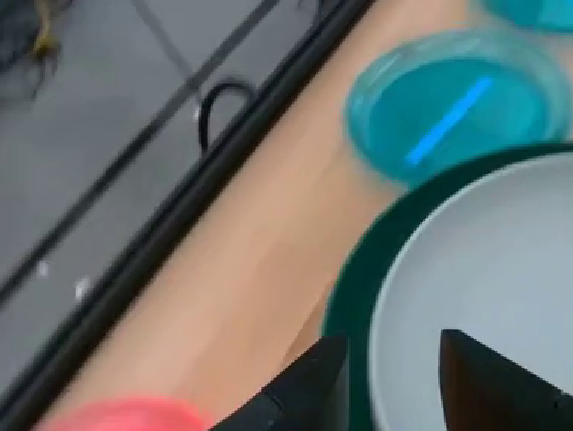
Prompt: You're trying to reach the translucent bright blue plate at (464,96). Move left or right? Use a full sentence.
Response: Horizontally, the translucent bright blue plate at (464,96) is offset from the gripper to the right.

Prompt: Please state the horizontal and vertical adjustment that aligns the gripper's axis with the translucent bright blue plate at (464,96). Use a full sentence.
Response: To line the gripper up with the translucent bright blue plate at (464,96) in its own frame, it should move 7.4 centimetres right and 5.7 centimetres up.

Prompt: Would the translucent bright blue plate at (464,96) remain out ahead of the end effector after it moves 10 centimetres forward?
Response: yes

